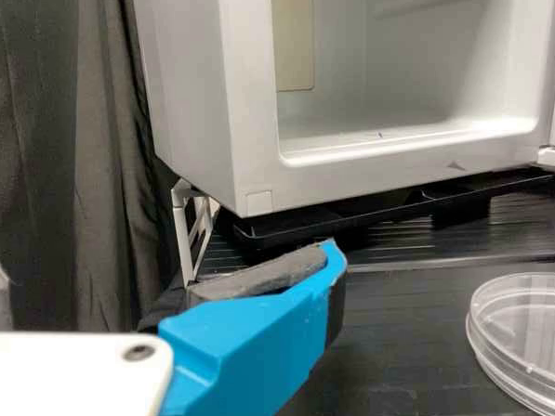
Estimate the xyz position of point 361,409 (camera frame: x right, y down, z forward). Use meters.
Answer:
(0.034, 0.081, 0.170)

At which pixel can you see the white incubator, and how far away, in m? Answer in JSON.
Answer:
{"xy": [353, 92], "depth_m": 0.607}

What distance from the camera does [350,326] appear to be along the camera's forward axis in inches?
8.85

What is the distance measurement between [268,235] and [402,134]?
187 millimetres

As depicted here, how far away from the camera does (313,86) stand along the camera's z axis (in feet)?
1.941

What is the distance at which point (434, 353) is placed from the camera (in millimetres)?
200

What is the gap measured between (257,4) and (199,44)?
56 millimetres

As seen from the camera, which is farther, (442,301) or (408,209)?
(408,209)

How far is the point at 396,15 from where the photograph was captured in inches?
21.06

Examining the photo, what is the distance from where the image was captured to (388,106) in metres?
0.577

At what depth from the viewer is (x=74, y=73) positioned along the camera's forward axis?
63.9 cm

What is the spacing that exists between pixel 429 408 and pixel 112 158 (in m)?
0.625

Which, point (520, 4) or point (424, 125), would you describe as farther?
point (424, 125)

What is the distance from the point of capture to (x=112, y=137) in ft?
2.208

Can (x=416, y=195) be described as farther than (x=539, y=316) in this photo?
Yes

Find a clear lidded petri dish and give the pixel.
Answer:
(530,339)

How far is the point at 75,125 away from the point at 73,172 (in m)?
0.076

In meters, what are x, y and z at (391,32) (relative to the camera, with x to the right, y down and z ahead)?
(0.150, -0.229, 0.547)

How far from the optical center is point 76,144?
66.6cm
